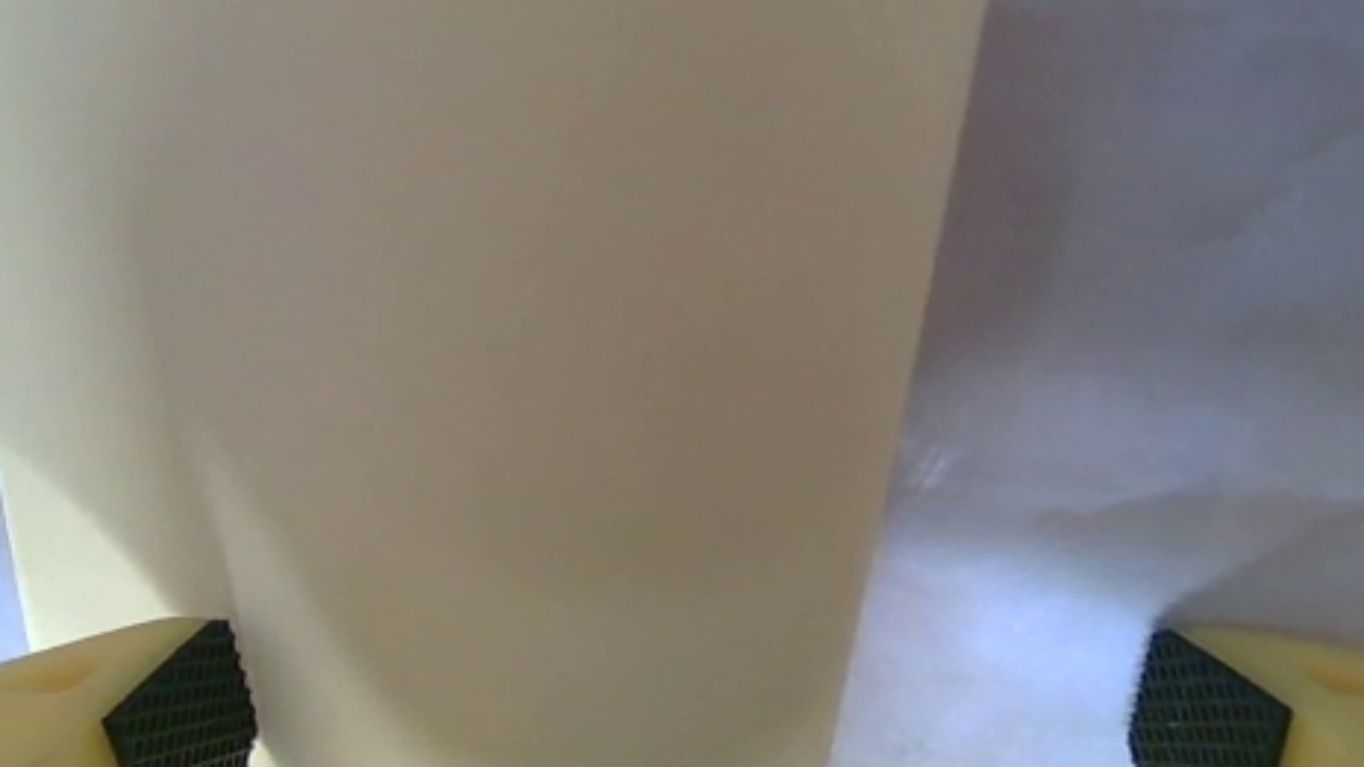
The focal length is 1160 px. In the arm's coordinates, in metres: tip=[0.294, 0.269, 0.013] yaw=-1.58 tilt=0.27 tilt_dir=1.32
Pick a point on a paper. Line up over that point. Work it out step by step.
Paper: at (1280, 354)
Going straight down, the gripper lands at: (722, 623)
Error right in the image: about 0.039 m
Error up in the image: about 0.031 m
Image right, in the arm's axes = (cos(yaw), sin(yaw)) = (cos(-1.58), sin(-1.58)) = (-0.009, -1.000)
Image up, in the arm's axes = (-sin(yaw), cos(yaw)) = (1.000, -0.009)
Move = error right * image right + error up * image up = 0.039 * (-0.009, -1.000) + 0.031 * (1.000, -0.009) = (0.031, -0.039) m
Goal = tip + move = (0.294, 0.269) + (0.031, -0.039) = (0.325, 0.230) m
Distance to move = sqrt(0.031^2 + (-0.039)^2) = 0.050 m
Lined up before the move (within 0.02 m)? 0.050 >= 0.02, so no
